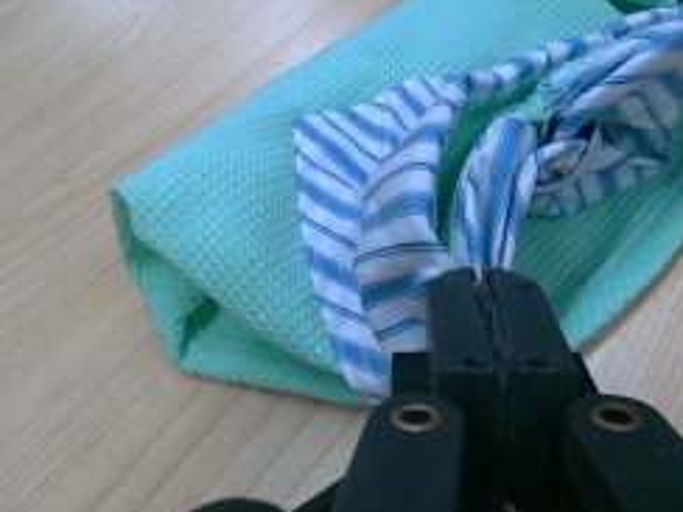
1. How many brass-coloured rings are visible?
Two rings.
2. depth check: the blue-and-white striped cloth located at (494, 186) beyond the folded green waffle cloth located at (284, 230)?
no
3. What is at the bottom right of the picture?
It is a black gripper with two jaws.
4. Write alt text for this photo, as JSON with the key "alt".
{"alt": "A black gripper at a blue-and-white striped cloth lying on a folded mint-green textured cloth on a light wood surface."}
